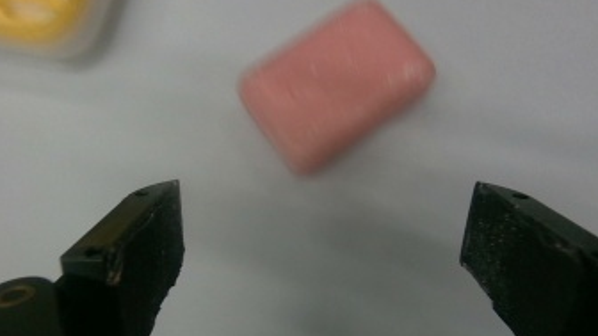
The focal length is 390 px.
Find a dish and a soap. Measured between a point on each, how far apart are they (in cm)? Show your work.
Dish: at (16, 4), depth: about 22.1 cm
Soap: at (335, 82), depth: about 17.1 cm
Offset across the image: about 18.6 cm
Depth offset = 22.1 - 17.1 = 5.0 cm
Total distance = sqrt(offset across the image^2 + depth offset^2) = sqrt(18.6^2 + 5.0^2) = 19.3 cm
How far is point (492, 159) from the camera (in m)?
0.184
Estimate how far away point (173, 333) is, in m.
0.181
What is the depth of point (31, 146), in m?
0.213
